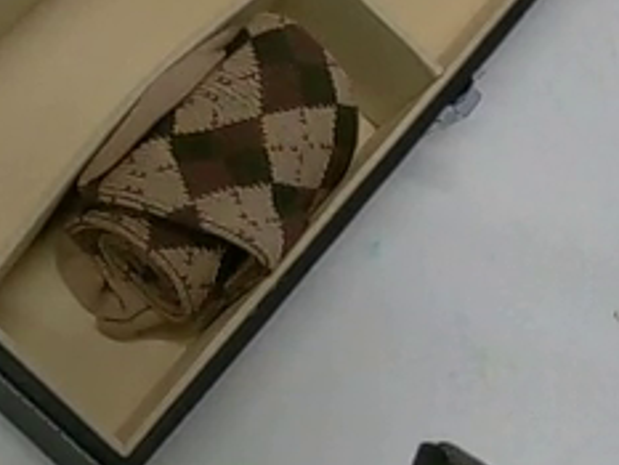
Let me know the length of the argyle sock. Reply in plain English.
The length of the argyle sock is about 10.8 cm.
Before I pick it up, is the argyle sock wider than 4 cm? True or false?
true
